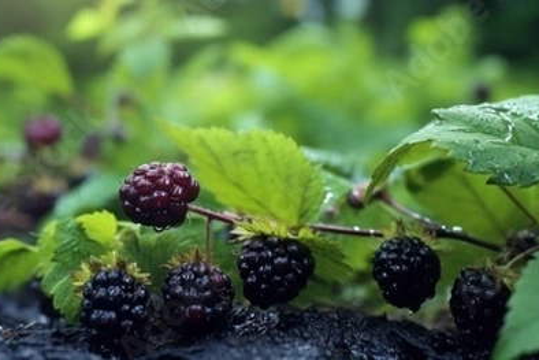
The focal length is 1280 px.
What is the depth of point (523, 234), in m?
0.34
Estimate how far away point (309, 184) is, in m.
0.32
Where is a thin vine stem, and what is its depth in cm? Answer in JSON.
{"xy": [355, 229], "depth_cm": 33.4}
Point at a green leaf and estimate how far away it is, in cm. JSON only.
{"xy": [505, 137], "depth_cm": 30.3}
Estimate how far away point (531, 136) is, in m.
0.30
